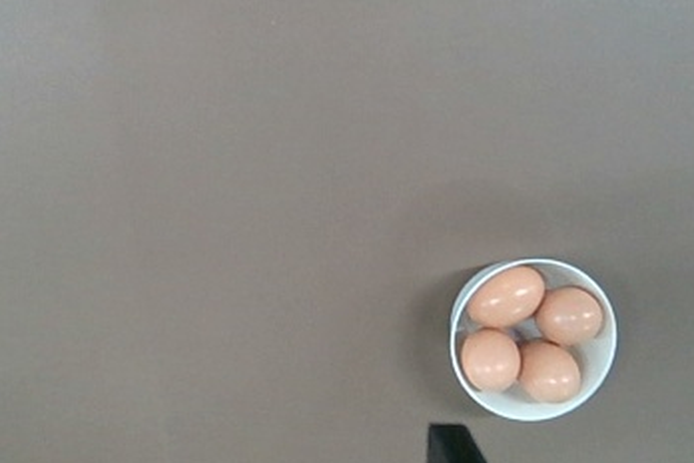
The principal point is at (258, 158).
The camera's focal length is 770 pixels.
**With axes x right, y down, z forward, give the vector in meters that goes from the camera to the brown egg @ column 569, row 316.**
(0.217, 0.110, 0.538)

